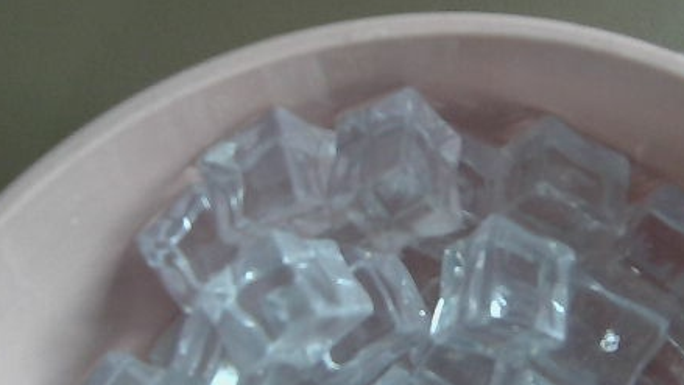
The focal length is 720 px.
Please report the distance between the lens and the ice at pixel <505, 276>. Give it in cm. Answer in a sentence. Answer: It's about 15.1 cm away.
Would the ice at pixel <505, 276> go between two walls 4 cm apart? Answer: Yes
